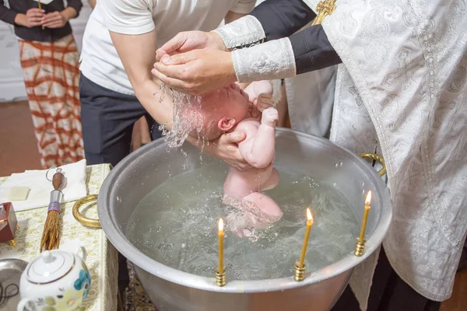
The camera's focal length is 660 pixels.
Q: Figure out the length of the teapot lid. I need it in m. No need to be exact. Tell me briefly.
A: around 0.1 m
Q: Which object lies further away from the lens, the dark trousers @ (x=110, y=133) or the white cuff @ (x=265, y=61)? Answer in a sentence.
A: The dark trousers are farther.
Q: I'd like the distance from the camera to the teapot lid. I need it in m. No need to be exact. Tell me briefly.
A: Looks like 1.2 m.
